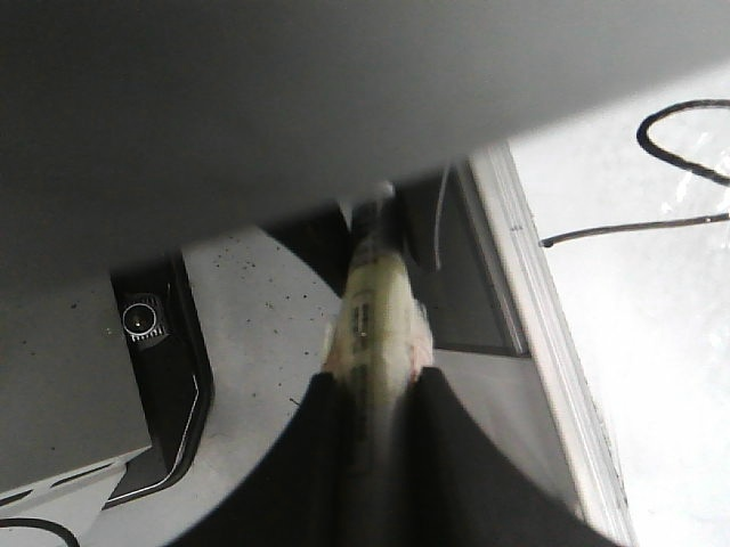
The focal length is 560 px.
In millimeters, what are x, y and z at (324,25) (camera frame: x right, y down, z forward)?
(-7, -35, 83)

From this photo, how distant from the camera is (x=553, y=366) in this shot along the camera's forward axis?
26.2 centimetres

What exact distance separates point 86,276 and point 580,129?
21.0 centimetres

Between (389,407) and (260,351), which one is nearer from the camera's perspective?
(389,407)

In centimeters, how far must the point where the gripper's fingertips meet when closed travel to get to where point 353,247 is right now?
4.3

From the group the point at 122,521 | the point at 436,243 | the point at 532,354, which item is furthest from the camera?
the point at 122,521

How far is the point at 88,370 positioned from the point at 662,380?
0.668m

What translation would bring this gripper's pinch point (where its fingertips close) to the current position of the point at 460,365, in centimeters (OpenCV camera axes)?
(8.0, 6.1, 38.2)

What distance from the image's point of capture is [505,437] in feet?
1.513

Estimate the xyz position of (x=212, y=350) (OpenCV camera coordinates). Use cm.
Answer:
(-29.0, 16.4, 103.3)

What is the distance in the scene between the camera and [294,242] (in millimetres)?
138

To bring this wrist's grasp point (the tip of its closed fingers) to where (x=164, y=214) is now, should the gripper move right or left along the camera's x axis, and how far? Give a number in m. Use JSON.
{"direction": "left", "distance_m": 0.038}

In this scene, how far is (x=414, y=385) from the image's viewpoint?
0.352ft

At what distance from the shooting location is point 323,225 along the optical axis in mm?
138

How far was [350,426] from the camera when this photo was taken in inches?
4.03

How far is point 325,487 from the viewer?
7.6 centimetres

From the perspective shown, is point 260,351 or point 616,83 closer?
point 616,83

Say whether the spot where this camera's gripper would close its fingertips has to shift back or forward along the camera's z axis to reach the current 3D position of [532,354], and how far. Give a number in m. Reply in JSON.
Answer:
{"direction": "forward", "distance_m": 0.150}

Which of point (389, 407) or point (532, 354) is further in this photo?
point (532, 354)

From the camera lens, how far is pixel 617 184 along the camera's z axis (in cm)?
23.9

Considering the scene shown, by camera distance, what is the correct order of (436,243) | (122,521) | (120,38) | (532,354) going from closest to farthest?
(120,38) → (436,243) → (532,354) → (122,521)

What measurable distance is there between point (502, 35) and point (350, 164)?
3.2 cm

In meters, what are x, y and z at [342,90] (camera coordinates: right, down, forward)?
(-0.004, -0.027, 0.089)

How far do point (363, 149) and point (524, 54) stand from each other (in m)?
0.030

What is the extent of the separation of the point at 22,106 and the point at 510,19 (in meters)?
0.073

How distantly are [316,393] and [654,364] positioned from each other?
19.1cm

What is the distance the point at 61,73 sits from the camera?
0.259 feet
